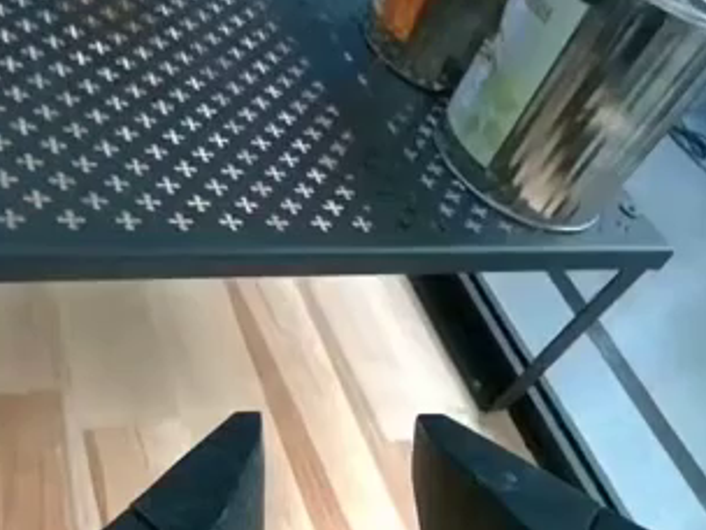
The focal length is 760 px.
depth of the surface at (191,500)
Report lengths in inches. 2.9
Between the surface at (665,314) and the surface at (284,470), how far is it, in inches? 81.5
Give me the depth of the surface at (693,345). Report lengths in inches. 84.6
